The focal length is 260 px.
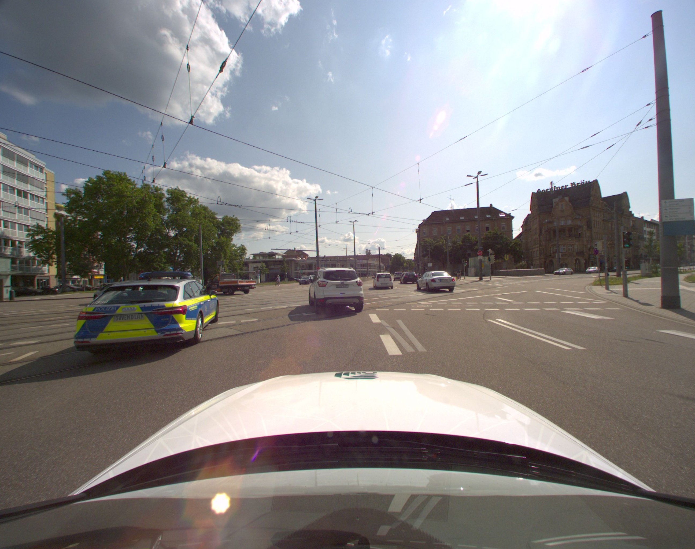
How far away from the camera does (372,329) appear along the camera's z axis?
6823 mm

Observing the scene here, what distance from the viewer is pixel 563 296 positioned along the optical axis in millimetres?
13559

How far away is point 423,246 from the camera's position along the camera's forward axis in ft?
221

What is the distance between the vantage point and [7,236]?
38.9 metres

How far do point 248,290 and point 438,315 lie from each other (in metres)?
19.8

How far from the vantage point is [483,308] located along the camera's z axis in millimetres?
10008

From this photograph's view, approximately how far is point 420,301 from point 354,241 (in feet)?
170

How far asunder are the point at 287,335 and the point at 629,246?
1628 cm

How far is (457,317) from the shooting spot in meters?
8.30

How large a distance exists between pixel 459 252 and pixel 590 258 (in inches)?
1517

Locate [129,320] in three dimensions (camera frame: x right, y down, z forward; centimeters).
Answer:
(-382, 81, 447)

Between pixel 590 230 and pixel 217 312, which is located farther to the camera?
pixel 590 230

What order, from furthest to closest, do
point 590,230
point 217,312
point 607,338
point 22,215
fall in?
point 590,230
point 22,215
point 217,312
point 607,338

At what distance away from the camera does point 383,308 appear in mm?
10520

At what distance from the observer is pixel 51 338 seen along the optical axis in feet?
22.2

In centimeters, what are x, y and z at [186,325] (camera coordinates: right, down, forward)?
(-317, 99, 495)

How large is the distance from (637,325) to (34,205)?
238ft

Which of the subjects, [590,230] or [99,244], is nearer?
[99,244]

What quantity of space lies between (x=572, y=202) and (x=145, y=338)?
310 feet

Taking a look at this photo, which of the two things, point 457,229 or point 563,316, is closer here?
point 563,316

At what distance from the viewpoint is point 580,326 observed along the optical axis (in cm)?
674

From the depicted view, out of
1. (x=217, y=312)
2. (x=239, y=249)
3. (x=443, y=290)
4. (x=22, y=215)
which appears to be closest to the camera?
(x=217, y=312)

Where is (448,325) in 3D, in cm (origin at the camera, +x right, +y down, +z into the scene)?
(266, 141, 714)
